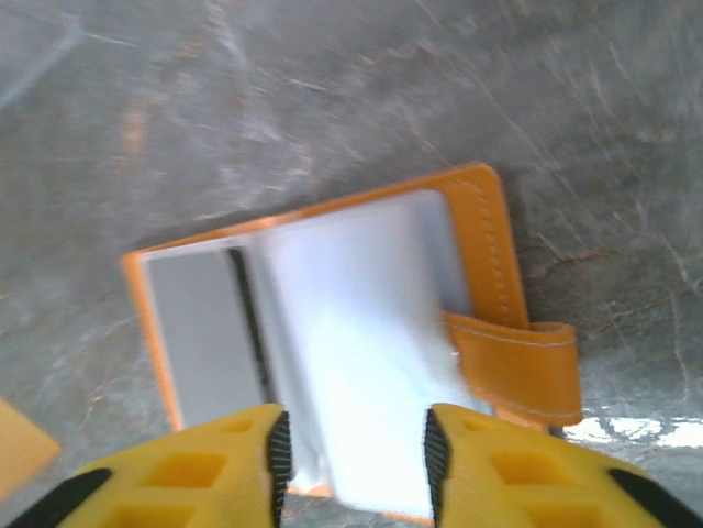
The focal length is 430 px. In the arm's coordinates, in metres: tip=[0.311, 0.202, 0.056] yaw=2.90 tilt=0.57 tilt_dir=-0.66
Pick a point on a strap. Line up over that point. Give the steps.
Strap: at (523, 371)
Where the gripper would land: (411, 367)
Gap right in the picture ≈ 0.028 m
Gap up in the picture ≈ 0.007 m
Picture right, in the arm's axes = (cos(yaw), sin(yaw)) = (cos(2.90), sin(2.90)) = (-0.971, 0.239)
Picture up, in the arm's axes = (-sin(yaw), cos(yaw)) = (-0.239, -0.971)
Move = gap right · picture right + gap up · picture up = 0.028 · (-0.971, 0.239) + 0.007 · (-0.239, -0.971) = (-0.029, 0.000) m
Target = tip + move = (0.311, 0.202) + (-0.029, 0.000) = (0.282, 0.202) m
Distance to move = √((-0.029)² + 0.000²) = 0.029 m
Already lined up (within 0.02 m)? 0.029 ≥ 0.02, so no
